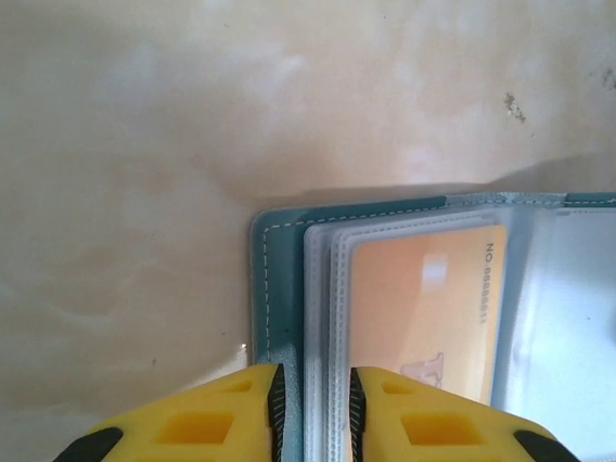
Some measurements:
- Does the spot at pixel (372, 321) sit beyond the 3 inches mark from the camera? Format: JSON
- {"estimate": true}
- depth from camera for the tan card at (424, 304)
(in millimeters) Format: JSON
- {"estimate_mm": 111}
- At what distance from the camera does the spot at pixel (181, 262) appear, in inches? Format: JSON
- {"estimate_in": 3.6}
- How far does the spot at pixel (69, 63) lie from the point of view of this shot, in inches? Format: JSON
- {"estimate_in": 3.0}
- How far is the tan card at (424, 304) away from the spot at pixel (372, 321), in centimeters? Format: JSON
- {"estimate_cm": 1.6}
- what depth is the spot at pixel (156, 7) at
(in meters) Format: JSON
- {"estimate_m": 0.080}
